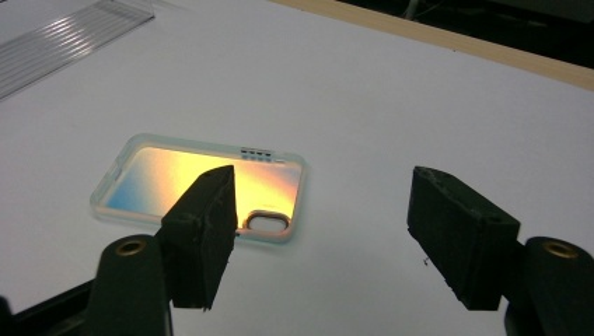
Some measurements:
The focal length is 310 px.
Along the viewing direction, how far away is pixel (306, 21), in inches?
15.3 in.

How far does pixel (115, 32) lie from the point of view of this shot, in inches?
14.2 in.

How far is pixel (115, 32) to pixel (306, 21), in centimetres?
23.1 cm.

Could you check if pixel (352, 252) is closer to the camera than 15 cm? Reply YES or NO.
NO.

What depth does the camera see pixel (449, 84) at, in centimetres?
31.1 cm.

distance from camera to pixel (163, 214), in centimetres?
21.4 cm.

